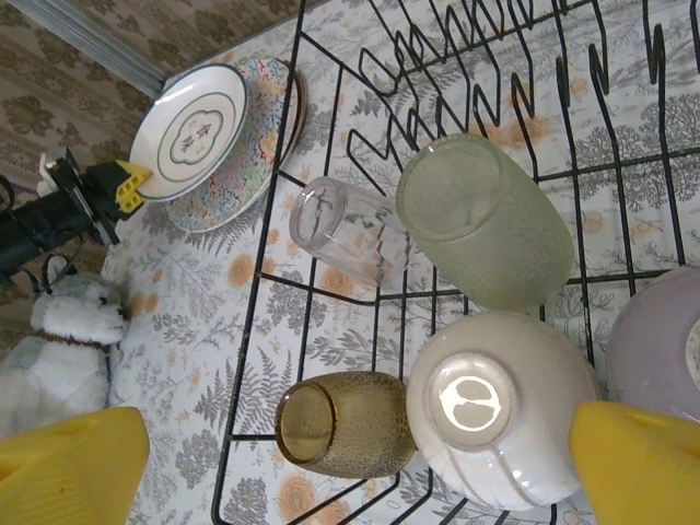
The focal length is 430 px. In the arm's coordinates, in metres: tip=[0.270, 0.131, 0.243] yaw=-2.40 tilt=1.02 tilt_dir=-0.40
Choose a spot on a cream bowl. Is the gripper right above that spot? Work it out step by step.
Cream bowl: at (492, 410)
Going straight down, the gripper lands at: (528, 442)
Gap right in the image ~ -0.013 m
Gap up in the image ~ 0.015 m
Image right, in the arm's axes = (cos(yaw), sin(yaw)) = (cos(-2.40), sin(-2.40)) = (-0.737, -0.675)
Image up, in the arm's axes = (-sin(yaw), cos(yaw)) = (0.675, -0.737)
Move = gap right * image right + gap up * image up = -0.013 * (-0.737, -0.675) + 0.015 * (0.675, -0.737) = (0.020, -0.002) m
New position = tip + move = (0.270, 0.131) + (0.020, -0.002) = (0.290, 0.129) m
Distance to move = sqrt(0.020**2 + (-0.002)**2) = 0.02010 m
Lined up (within 0.02 m)? 0.02010 >= 0.02, so no
